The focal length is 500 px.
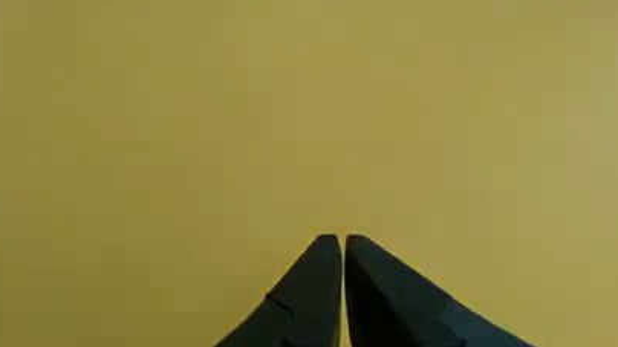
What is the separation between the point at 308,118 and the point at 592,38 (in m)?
0.161

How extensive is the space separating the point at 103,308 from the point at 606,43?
0.813ft

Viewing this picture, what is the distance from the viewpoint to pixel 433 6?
198 mm

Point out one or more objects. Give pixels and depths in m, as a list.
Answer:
- yellow sheet (265, 78): 0.158 m

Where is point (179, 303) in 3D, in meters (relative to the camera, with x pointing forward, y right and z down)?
(0.131, -0.034, 0.035)

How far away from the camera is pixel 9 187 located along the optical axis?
12.0cm

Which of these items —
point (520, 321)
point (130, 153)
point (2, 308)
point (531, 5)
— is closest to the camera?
point (2, 308)

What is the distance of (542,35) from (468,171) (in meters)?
0.084

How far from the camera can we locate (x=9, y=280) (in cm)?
11.5

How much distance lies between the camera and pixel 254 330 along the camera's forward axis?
6.3 centimetres

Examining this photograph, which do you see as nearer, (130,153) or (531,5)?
(130,153)

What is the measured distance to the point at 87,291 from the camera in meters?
0.122

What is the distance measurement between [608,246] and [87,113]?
203mm

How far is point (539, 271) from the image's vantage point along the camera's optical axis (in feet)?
0.615

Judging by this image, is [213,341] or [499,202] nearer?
[213,341]

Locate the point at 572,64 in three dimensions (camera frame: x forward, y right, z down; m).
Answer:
(0.226, 0.120, -0.049)

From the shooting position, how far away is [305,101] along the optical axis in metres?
0.162

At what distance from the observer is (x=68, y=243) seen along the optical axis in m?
0.123
